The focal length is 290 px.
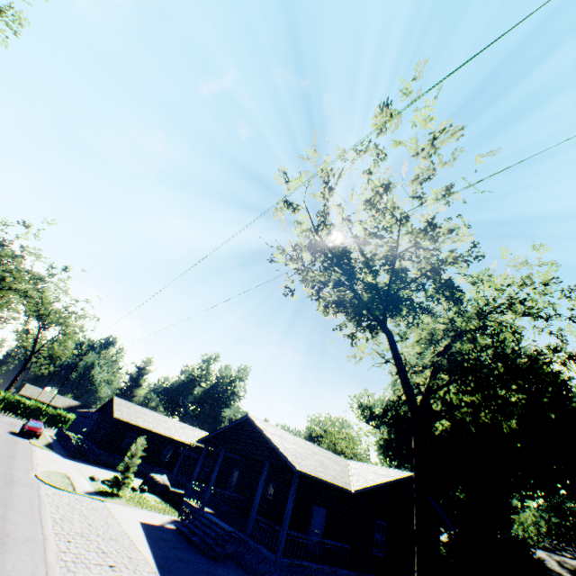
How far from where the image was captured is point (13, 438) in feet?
90.8

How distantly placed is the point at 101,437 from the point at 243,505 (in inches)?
854

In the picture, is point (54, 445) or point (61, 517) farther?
point (54, 445)

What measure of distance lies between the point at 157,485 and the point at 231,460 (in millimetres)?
6411

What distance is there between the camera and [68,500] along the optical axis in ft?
47.8

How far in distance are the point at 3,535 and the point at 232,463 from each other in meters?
19.1

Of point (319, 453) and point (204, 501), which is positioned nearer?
point (204, 501)

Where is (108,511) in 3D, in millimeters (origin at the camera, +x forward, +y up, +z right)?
(15234, -11830, -9498)

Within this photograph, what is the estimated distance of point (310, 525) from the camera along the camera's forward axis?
17656 mm

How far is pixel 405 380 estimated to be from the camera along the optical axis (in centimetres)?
1237

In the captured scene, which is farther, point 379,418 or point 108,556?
point 379,418

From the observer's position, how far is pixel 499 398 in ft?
36.4

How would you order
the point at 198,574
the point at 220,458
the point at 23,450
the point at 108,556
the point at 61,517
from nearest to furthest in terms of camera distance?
the point at 108,556 < the point at 198,574 < the point at 61,517 < the point at 220,458 < the point at 23,450

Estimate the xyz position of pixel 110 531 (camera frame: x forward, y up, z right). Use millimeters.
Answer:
(12445, -10520, -7681)

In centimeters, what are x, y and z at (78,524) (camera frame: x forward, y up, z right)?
(1191, -977, -865)

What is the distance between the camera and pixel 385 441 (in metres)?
39.7

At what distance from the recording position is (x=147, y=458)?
3459 centimetres

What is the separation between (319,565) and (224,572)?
15.0 ft

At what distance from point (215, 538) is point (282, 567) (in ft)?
11.9

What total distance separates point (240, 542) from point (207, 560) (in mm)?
1849

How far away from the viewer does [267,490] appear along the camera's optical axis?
23734 millimetres

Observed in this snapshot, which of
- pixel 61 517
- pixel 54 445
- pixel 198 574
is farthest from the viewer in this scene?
pixel 54 445

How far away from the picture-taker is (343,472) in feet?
60.1
